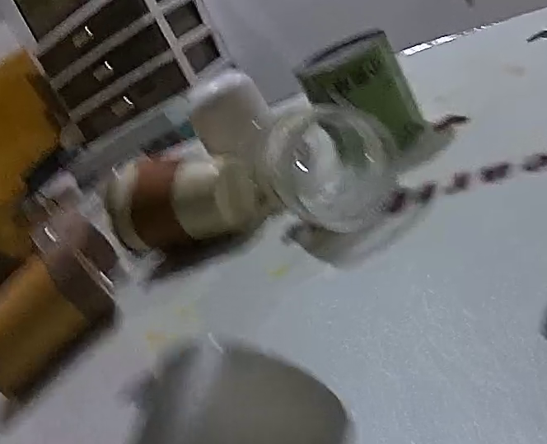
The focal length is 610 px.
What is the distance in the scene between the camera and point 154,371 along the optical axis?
14.29 inches

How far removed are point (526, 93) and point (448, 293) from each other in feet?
0.724

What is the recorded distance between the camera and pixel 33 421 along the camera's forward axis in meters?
0.411

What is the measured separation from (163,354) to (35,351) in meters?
0.139

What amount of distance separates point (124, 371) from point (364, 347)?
0.612ft

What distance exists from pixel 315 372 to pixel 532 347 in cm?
10.3

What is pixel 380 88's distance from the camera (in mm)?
417

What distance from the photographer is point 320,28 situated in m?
1.301

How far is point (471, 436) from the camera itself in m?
0.196

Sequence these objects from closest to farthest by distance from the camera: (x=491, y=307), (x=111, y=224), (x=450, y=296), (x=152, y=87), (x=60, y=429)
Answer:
1. (x=491, y=307)
2. (x=450, y=296)
3. (x=60, y=429)
4. (x=111, y=224)
5. (x=152, y=87)

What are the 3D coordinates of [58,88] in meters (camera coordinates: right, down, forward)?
(-0.505, -0.316, 1.336)

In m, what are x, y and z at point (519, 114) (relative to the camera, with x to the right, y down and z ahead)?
(0.163, -0.078, 0.392)

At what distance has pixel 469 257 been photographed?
28.5 cm

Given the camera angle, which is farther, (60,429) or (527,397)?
(60,429)

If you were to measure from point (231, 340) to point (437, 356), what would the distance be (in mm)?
136

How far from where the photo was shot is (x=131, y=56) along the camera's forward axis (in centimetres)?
123.8

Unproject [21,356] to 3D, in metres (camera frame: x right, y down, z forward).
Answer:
(-0.200, 0.093, 0.442)

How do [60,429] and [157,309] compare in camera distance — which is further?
[157,309]

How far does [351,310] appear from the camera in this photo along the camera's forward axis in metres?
0.302

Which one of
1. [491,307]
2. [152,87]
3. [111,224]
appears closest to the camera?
[491,307]

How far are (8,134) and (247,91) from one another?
121.5cm

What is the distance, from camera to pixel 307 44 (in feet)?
4.360

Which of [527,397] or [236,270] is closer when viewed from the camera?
[527,397]
